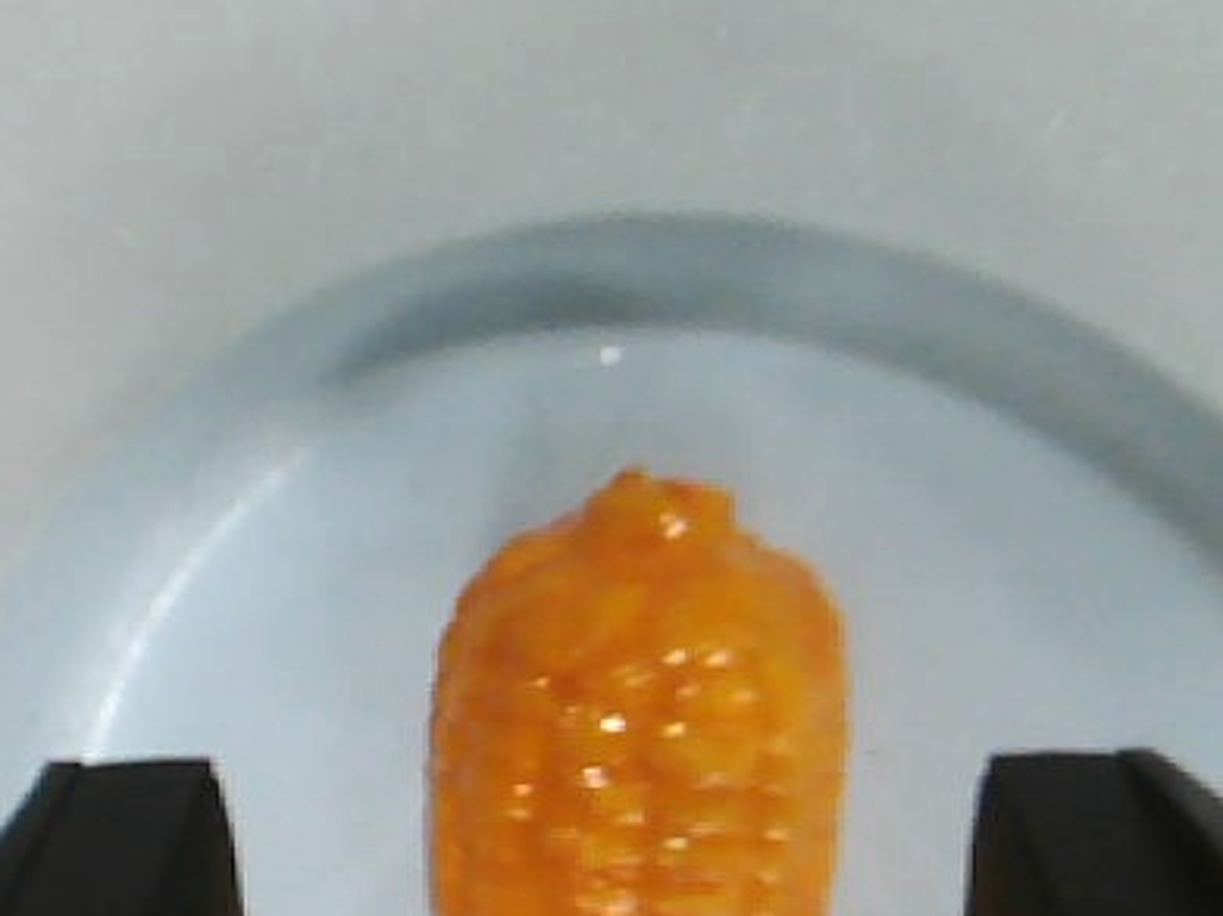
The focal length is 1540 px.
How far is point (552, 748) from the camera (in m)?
0.15
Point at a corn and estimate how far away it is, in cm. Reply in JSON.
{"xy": [642, 670], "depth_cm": 14.6}
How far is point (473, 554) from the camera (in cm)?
18.8
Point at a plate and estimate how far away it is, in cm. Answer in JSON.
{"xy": [1065, 561], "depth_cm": 17.8}
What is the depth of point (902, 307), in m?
0.17
